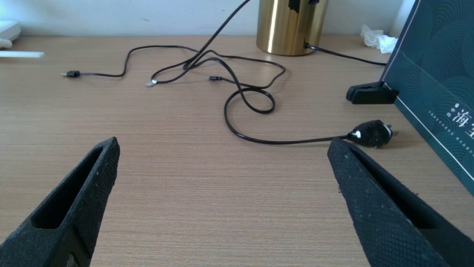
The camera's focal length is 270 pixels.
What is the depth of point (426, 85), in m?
0.316
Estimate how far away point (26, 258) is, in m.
0.064
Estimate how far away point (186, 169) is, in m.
0.284
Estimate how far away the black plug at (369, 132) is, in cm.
29.1
